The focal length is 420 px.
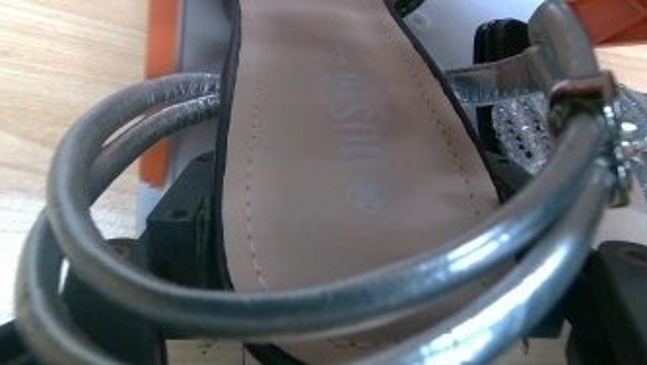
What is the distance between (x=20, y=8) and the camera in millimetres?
145

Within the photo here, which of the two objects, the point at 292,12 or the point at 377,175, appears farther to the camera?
the point at 292,12

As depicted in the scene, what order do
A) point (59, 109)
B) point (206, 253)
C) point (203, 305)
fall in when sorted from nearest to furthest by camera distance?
point (203, 305)
point (206, 253)
point (59, 109)

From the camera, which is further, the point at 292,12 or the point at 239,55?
the point at 292,12

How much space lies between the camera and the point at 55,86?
0.453 feet

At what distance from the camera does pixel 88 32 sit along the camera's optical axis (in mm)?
150

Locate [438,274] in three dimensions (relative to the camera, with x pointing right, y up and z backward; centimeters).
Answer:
(1.7, -1.4, -6.4)

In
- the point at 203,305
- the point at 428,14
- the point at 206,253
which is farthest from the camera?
the point at 428,14

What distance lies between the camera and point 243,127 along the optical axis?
3.85 inches

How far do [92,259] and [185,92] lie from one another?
0.054 m

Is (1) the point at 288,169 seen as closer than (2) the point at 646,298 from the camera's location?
No

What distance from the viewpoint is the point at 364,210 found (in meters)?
0.088

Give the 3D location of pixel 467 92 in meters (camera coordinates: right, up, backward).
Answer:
(0.046, 0.029, -0.134)

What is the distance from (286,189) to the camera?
0.295 ft

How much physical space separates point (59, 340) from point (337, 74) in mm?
84

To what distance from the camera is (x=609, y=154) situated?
0.258 ft

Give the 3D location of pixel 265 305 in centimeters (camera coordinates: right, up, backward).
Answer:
(-0.8, -1.8, -6.1)

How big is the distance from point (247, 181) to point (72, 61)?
0.319 feet

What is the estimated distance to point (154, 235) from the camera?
0.077 metres

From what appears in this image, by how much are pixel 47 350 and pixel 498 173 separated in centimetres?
8.9

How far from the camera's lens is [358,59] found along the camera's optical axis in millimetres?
116

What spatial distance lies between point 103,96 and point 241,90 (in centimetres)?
6.7
